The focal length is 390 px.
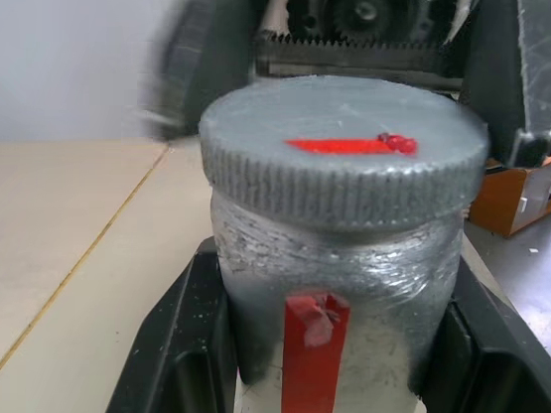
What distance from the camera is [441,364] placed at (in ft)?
0.221

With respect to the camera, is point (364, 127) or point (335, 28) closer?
point (364, 127)

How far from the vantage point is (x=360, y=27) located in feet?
0.333

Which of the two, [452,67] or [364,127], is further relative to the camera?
[452,67]

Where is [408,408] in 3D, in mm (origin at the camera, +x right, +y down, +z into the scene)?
(26, 40, 76)

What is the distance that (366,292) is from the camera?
5.7 centimetres

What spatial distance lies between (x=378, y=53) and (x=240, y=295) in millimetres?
73

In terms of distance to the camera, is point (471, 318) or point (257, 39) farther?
point (257, 39)

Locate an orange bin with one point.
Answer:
(524, 191)

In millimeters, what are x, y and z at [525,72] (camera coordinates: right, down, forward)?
(38, -20, 59)

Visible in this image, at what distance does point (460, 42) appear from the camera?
0.312ft

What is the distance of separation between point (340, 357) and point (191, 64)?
0.055m

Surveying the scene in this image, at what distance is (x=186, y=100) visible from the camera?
2.57 inches

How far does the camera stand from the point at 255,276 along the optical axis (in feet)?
0.199

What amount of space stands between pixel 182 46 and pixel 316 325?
5.2 centimetres

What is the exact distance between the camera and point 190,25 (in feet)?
0.232

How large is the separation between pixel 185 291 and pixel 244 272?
0.014 m

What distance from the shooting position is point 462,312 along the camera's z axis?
0.209 feet

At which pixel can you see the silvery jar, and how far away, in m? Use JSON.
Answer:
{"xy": [379, 277], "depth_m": 0.056}
